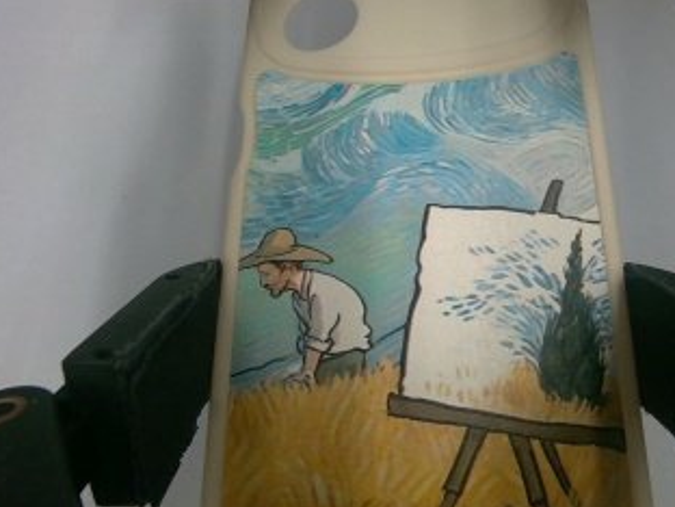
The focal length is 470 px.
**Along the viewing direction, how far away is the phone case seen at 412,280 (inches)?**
3.2 in

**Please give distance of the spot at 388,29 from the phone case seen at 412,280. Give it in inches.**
2.1 in

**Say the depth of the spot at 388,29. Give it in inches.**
3.8 in

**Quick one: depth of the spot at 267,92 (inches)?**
3.8 in

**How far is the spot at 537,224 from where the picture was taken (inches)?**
3.1 in

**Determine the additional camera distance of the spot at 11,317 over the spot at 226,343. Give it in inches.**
5.0 in

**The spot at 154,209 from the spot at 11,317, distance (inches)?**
2.9 in

